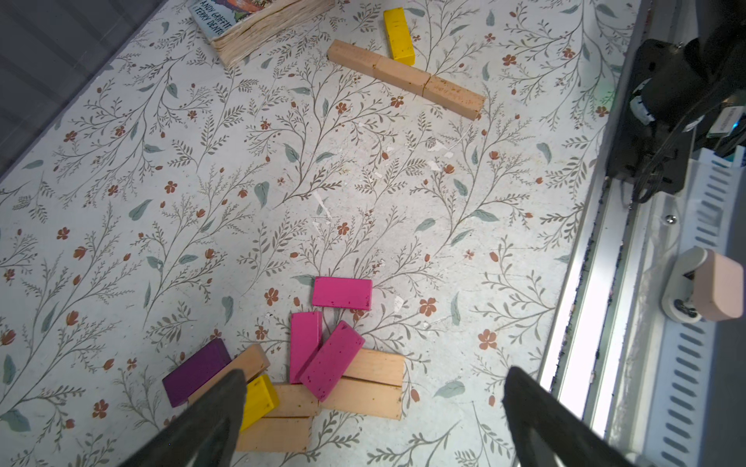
**Question:** Were the purple block at pixel (182, 381) swapped with the yellow block at pixel (400, 39), would the purple block at pixel (182, 381) move toward the right side of the frame?
**Answer:** yes

**Question:** If you slide a sheet of paper up over the printed photo from its bottom edge, which of the purple block at pixel (182, 381) or the yellow block at pixel (400, 39) gets hidden first?
**Answer:** the purple block

**Question:** Were the purple block at pixel (182, 381) exchanged with an item placed at the very middle of the picture, in which direction, right or left, would the purple block at pixel (182, 381) be carried?
**Answer:** right

**Question:** Were the photo printed and hung upside down on a wall, which of the purple block at pixel (182, 381) or the tan block at pixel (444, 93) would be seen nearer the ceiling?
**Answer:** the purple block

